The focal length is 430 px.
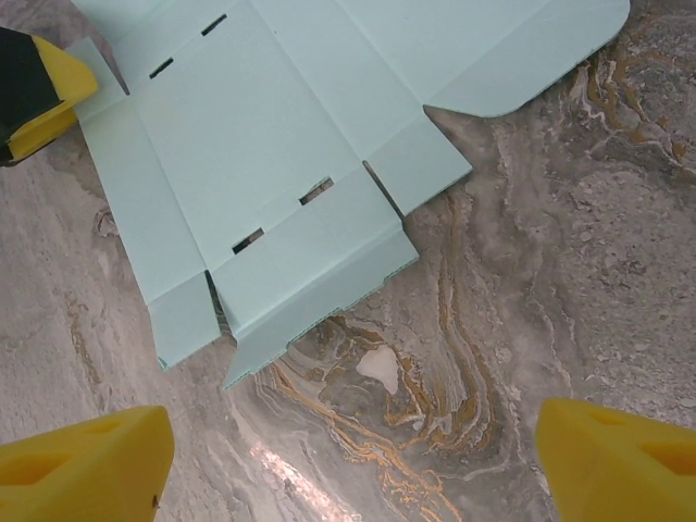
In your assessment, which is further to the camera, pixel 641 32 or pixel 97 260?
pixel 97 260

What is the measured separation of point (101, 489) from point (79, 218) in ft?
0.919

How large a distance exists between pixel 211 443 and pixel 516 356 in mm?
160

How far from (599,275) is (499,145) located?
0.070 metres

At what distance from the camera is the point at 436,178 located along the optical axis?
0.199 metres

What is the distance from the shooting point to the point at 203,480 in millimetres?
220

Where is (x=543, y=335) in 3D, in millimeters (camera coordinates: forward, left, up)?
(170, -78, -30)

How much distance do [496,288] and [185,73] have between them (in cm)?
23.4

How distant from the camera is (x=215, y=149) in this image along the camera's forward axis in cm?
25.2

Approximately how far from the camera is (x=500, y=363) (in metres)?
0.174

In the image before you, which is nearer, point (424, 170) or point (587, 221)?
point (587, 221)

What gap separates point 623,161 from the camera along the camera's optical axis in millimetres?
169

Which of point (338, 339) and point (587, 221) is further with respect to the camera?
point (338, 339)

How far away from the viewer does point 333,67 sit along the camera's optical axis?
0.233m

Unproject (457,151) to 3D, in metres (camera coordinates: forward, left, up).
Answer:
(0.197, -0.050, 0.051)

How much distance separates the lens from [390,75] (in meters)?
0.218

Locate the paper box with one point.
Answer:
(272, 141)

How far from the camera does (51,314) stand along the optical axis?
29.1 centimetres
